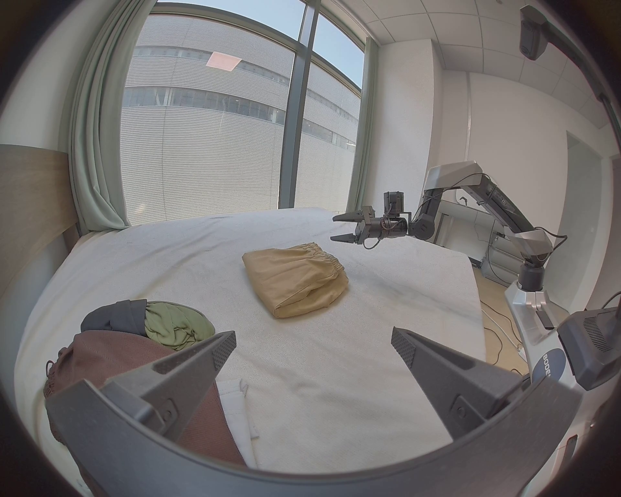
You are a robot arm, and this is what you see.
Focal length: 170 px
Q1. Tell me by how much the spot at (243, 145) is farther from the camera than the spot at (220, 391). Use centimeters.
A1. Close to 96.8 cm.

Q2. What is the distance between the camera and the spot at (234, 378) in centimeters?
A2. I'd say 20.1 cm.

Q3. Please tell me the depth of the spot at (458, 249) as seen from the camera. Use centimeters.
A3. Depth: 201.3 cm.

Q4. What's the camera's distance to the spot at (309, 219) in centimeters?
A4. 117.7 cm.

